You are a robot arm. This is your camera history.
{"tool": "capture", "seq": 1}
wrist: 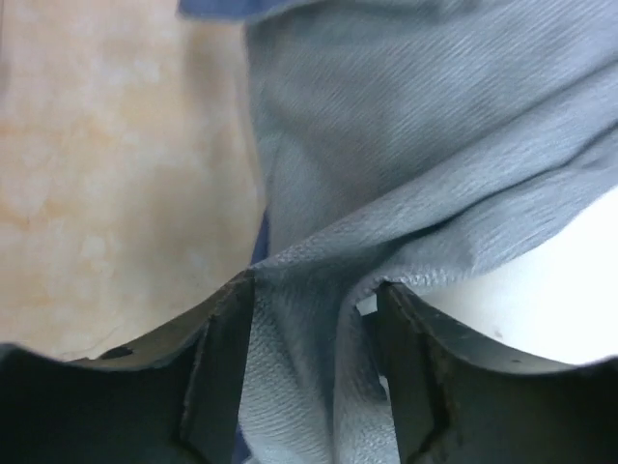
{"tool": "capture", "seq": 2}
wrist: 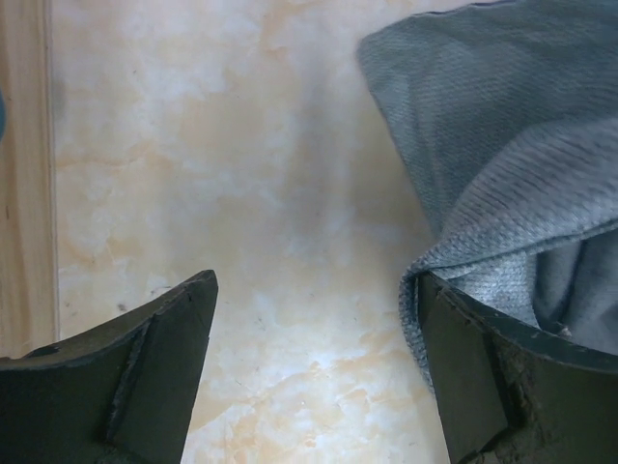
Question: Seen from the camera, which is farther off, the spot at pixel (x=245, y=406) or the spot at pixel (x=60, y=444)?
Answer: the spot at pixel (x=245, y=406)

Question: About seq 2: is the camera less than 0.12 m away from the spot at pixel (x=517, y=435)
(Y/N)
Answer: Y

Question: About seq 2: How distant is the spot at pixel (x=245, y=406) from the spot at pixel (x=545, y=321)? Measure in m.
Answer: 0.193 m

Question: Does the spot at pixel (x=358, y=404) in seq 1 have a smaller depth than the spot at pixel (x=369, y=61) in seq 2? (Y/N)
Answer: Y

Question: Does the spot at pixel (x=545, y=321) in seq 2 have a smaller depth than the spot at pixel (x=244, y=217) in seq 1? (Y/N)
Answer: Y

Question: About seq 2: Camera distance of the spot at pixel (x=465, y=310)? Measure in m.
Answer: 0.101 m

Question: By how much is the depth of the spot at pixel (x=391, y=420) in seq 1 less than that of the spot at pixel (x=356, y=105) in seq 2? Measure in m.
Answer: 0.097 m

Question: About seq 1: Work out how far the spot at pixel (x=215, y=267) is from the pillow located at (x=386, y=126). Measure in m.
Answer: 0.165 m

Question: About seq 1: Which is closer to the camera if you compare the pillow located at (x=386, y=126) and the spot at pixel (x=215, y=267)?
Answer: the pillow located at (x=386, y=126)

